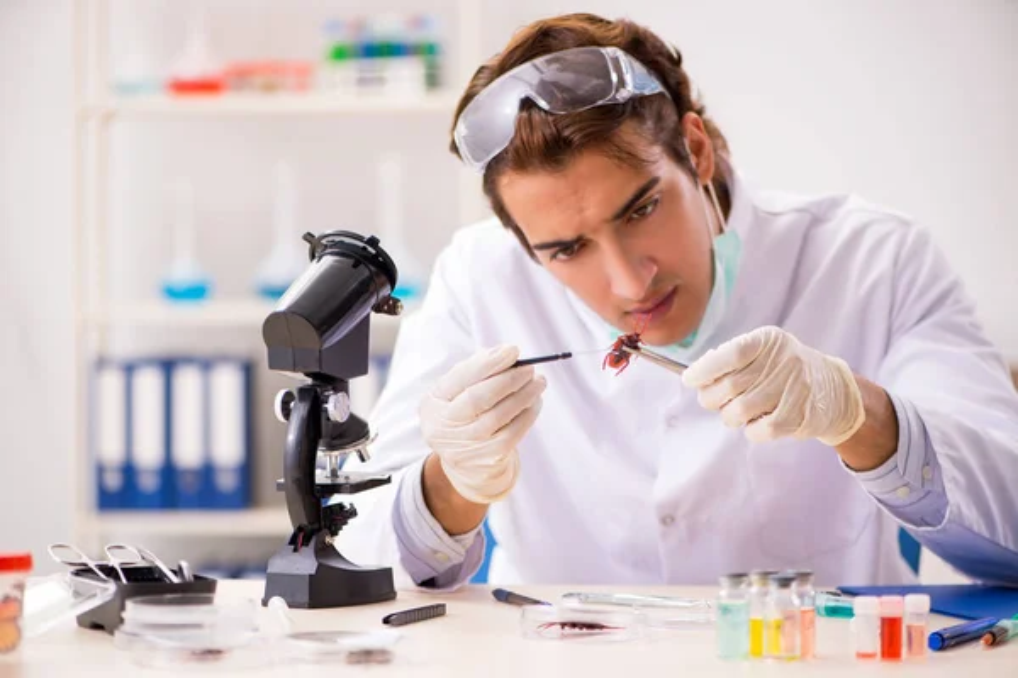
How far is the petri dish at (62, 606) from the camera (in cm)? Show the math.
Edges: (21, 625), (114, 583)
Real span parallel to the image plane ~ 8.9 cm
Span in pixels = sqrt((114 - 21)**2 + (625 - 583)**2) = 102 px
Focal length ~ 2170 px
Depth = focal length * real span / span in pixels = 2170 * 8.9 / 102 = 189.3 cm
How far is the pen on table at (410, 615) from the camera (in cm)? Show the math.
Edges: (382, 623), (446, 608)
Real span parallel to the image plane ~ 5.9 cm
Span in pixels = sqrt((446 - 382)**2 + (623 - 608)**2) = 66 px
Depth = focal length * real span / span in pixels = 2170 * 5.9 / 66 = 194.0 cm
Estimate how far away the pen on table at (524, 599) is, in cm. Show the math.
Edges: (493, 589), (549, 605)
Real span parallel to the image plane ~ 5.5 cm
Span in pixels = sqrt((549 - 493)**2 + (605 - 589)**2) = 58 px
Depth = focal length * real span / span in pixels = 2170 * 5.5 / 58 = 205.8 cm
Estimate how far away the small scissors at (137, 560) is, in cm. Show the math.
Edges: (104, 546), (180, 581)
Real span parallel to the image plane ~ 7.6 cm
Span in pixels = sqrt((180 - 104)**2 + (581 - 546)**2) = 84 px
Depth = focal length * real span / span in pixels = 2170 * 7.6 / 84 = 196.3 cm
